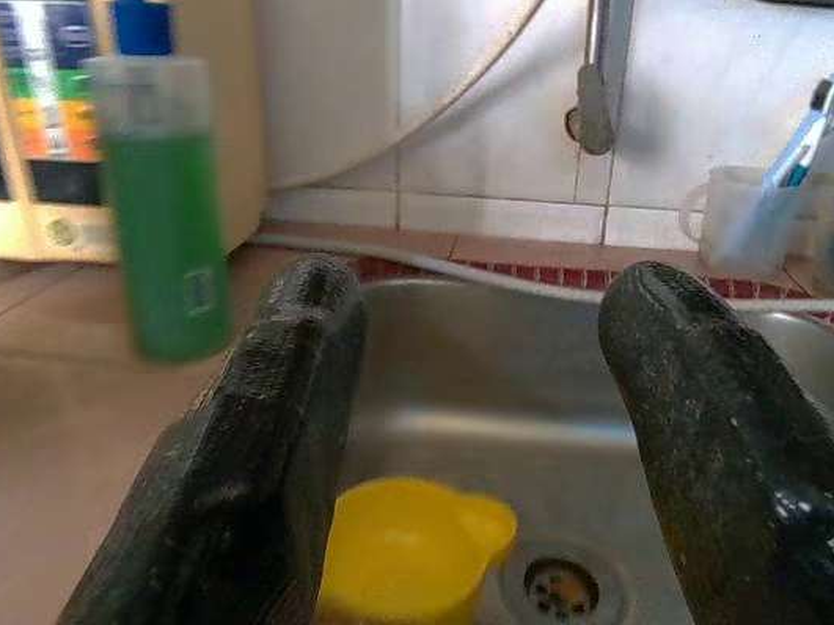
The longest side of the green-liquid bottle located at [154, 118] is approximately 16.6 cm.
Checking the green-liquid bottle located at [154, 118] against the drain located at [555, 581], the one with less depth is the green-liquid bottle.
